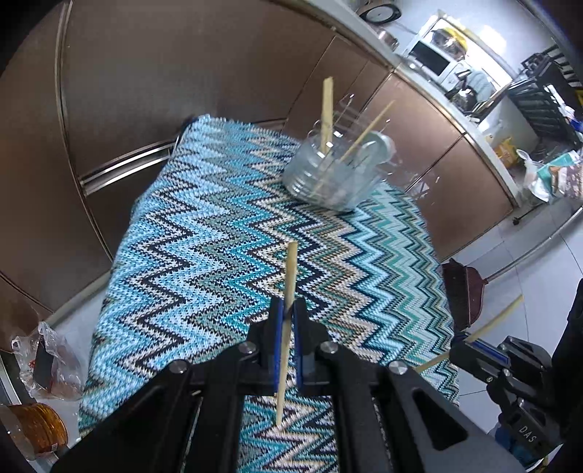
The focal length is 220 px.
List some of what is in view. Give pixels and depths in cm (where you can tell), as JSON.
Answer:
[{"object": "zigzag tablecloth", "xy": [204, 237], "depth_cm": 25.1}, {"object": "wooden chopstick", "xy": [288, 276]}, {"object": "jar", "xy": [35, 429]}, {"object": "plastic bag", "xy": [50, 364]}, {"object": "broom", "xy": [465, 291], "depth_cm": 66.5}]

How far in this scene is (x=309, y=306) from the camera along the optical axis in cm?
26.3

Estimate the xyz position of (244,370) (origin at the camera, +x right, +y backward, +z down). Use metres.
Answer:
(-0.016, -0.070, 0.045)

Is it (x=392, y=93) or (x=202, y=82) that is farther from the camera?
(x=392, y=93)

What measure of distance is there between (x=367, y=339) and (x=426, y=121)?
1012 mm

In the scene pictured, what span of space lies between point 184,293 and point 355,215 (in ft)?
1.015

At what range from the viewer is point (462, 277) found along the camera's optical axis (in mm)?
699

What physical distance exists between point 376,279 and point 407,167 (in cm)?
89.3

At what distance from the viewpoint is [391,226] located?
0.429m

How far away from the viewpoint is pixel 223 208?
0.283 metres

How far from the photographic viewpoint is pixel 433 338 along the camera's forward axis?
0.326m

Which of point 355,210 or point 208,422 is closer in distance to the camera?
point 208,422

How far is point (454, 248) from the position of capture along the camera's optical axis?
98.5cm

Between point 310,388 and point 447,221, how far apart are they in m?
1.216

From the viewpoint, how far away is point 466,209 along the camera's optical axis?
846 mm

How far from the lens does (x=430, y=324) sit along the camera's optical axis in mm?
340

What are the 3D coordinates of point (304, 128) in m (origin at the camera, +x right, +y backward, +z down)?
(0.056, -0.724, -0.416)

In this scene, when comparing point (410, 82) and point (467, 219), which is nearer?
point (410, 82)
